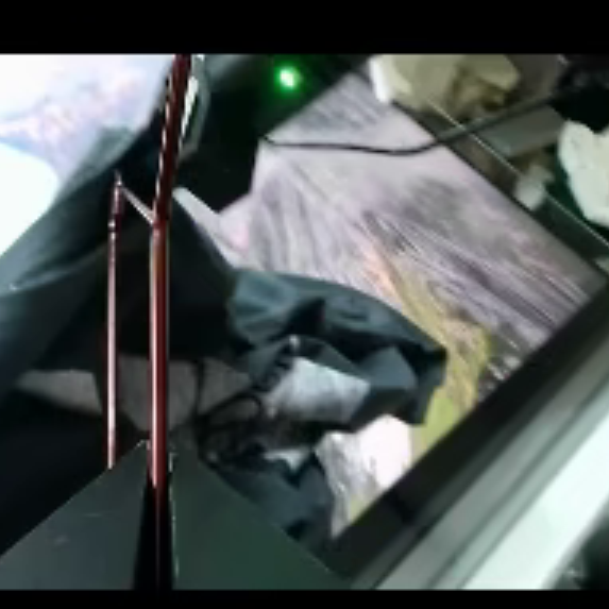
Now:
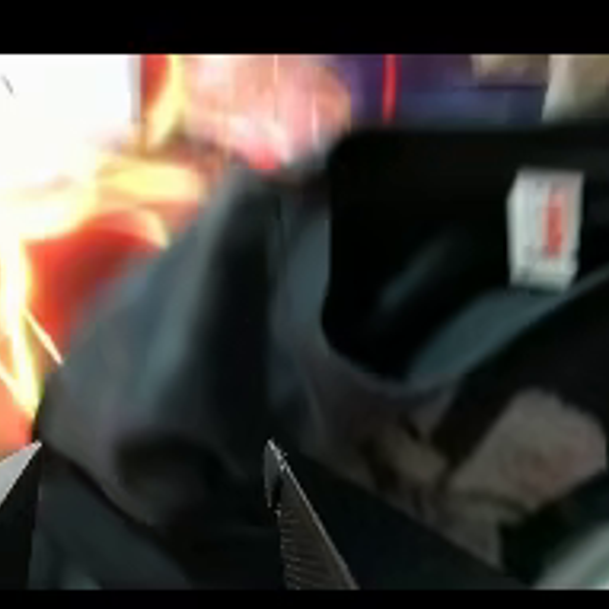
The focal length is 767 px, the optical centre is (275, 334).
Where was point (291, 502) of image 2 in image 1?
on the gripper
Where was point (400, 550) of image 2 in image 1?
on the gripper
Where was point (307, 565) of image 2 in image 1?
on the gripper
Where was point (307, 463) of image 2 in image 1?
on the gripper
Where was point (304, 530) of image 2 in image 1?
on the gripper
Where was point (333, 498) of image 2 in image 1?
on the gripper
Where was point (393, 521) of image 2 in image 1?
on the gripper
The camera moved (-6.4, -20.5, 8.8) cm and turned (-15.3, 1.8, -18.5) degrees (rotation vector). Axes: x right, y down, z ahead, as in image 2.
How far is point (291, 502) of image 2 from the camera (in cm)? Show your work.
Match in image 1: it moves with the camera, so can't triangulate
Depth by eye ≈ 14.1 cm
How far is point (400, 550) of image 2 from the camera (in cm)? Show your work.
Match in image 1: it moves with the camera, so can't triangulate
Depth by eye ≈ 11.0 cm
